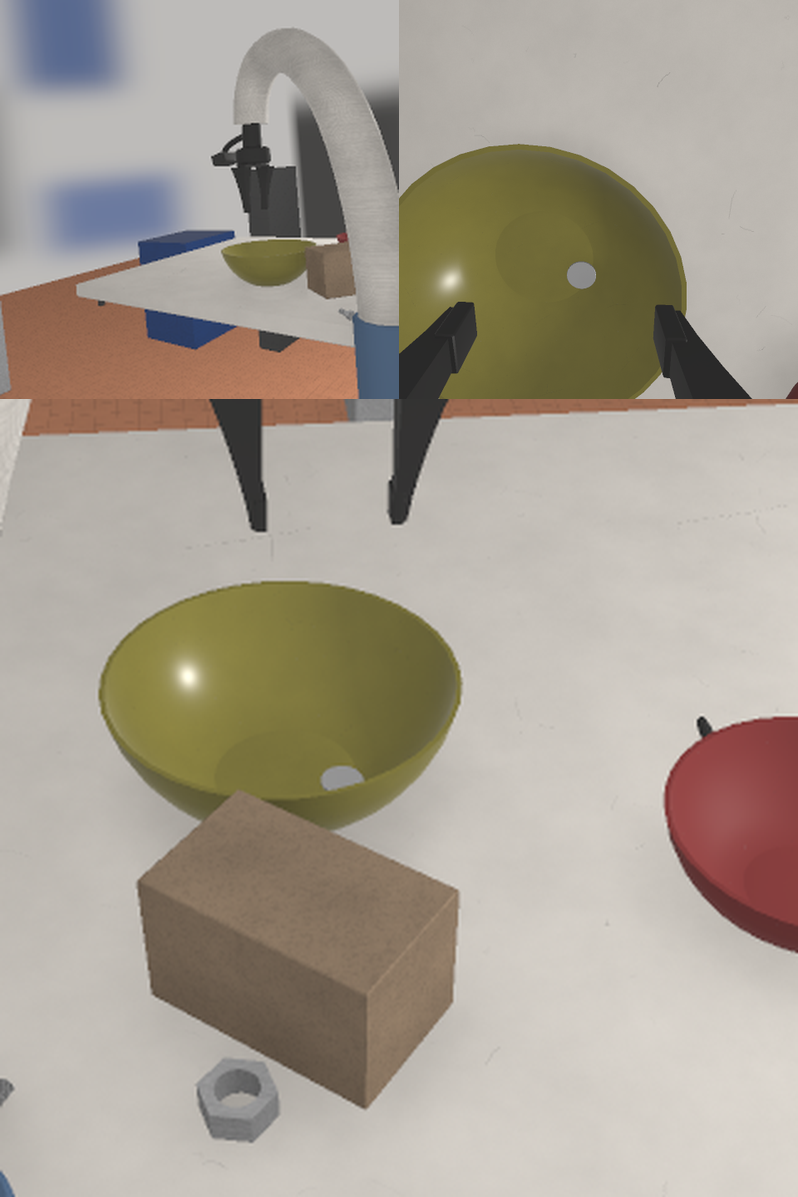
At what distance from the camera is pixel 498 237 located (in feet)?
0.845

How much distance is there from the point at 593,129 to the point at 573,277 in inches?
4.65

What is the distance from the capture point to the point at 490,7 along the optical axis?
22.1cm

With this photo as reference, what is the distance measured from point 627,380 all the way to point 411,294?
6.31 inches

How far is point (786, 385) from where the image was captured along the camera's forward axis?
296mm

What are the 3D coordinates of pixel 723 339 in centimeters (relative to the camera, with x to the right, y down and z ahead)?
(10.7, 12.0, 28.5)

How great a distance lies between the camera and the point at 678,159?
247mm

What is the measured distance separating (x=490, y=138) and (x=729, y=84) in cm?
17.6

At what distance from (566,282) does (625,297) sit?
50 millimetres

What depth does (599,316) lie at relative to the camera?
0.859 feet

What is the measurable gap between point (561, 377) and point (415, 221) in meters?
0.157

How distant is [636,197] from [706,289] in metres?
0.136

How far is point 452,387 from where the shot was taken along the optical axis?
223mm

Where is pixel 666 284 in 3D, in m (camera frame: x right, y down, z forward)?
(0.044, 0.055, 0.215)

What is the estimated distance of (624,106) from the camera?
0.237 meters

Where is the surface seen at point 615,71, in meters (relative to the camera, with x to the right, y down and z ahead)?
(0.012, -0.090, 0.231)

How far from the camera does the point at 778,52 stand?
9.01 inches

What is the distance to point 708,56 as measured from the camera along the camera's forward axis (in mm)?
229
